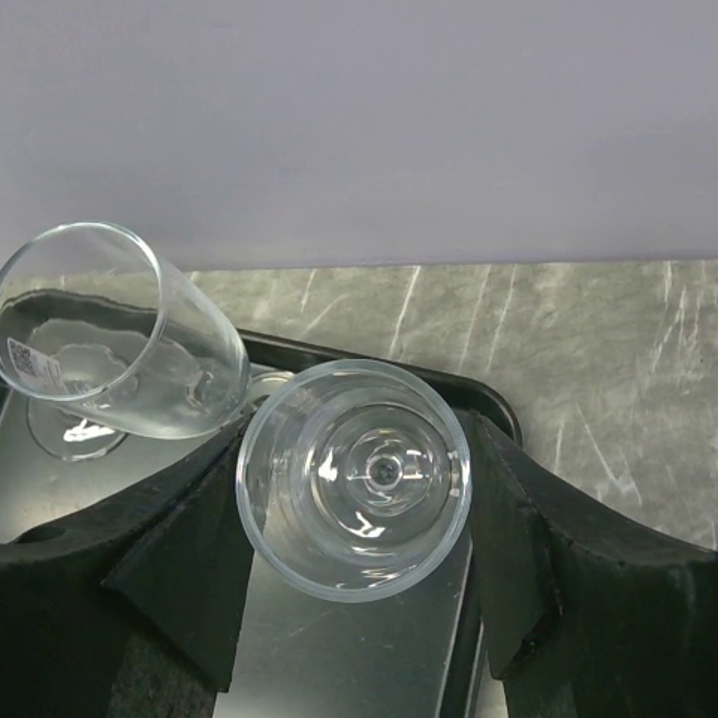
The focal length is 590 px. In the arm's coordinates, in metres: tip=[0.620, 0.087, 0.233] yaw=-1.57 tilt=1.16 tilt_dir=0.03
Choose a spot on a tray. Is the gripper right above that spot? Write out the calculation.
Tray: at (398, 657)
Where the gripper would land: (364, 429)
Error right in the image ≈ -0.003 m
Error up in the image ≈ -0.094 m
Image right, in the arm's axes = (cos(yaw), sin(yaw)) = (cos(-1.57), sin(-1.57)) = (0.001, -1.000)
Image up, in the arm's axes = (-sin(yaw), cos(yaw)) = (1.000, 0.001)
Move = error right × image right + error up × image up = -0.003 × (0.001, -1.000) + (-0.094) × (1.000, 0.001) = (-0.094, 0.003) m
New position = tip + move = (0.620, 0.087) + (-0.094, 0.003) = (0.526, 0.090) m
Distance to move = √((-0.094)² + 0.003²) = 0.094 m
Lined up (within 0.02 m)? 0.094 ≥ 0.02, so no
